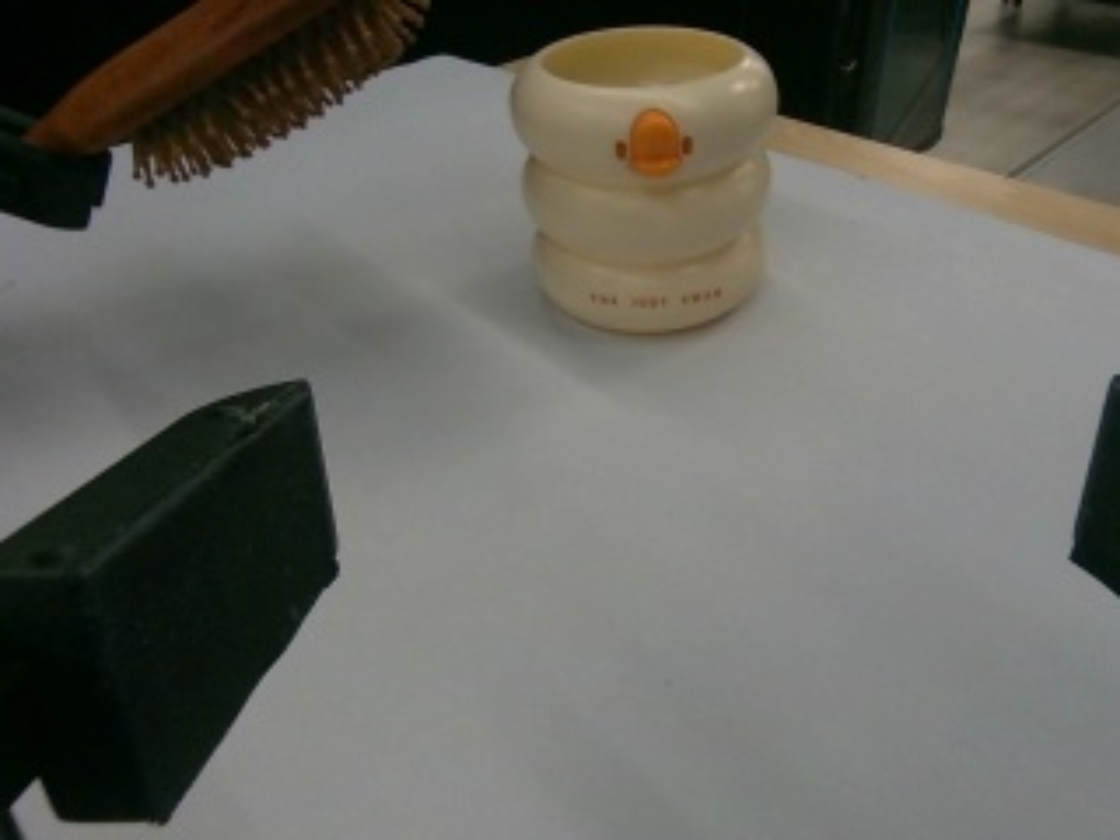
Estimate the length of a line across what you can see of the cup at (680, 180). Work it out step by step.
Actual size ≈ 9.7 cm
Edge pixels: (523, 180), (768, 180)
Size in pixels = 768 − 523 = 245 px
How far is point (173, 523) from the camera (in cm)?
6.3
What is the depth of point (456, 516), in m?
0.248
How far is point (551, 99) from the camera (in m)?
0.271
